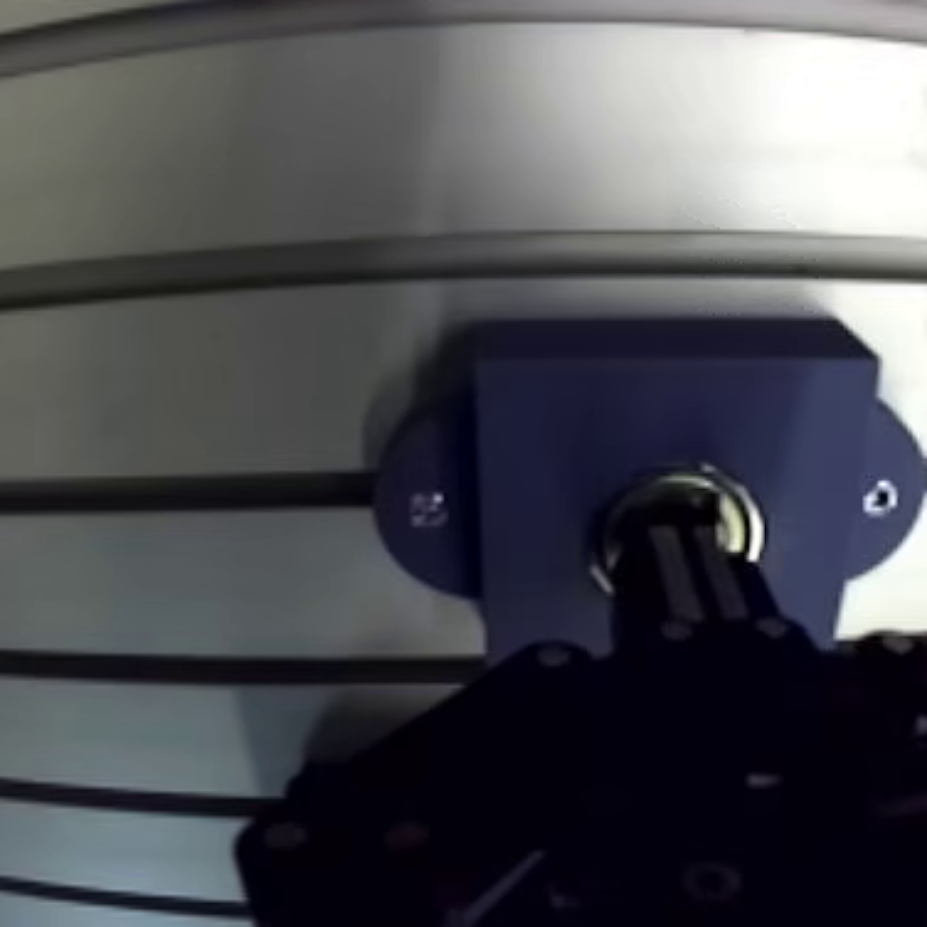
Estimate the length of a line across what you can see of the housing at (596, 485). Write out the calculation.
Actual size ~ 11.8 cm
Endpoints: (372, 500), (923, 464)
Size in the image = sqrt((923 - 372)**2 + (500 - 464)**2) = 552 px
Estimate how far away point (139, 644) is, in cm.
22.0
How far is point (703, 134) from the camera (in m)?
0.17
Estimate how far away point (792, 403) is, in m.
0.17
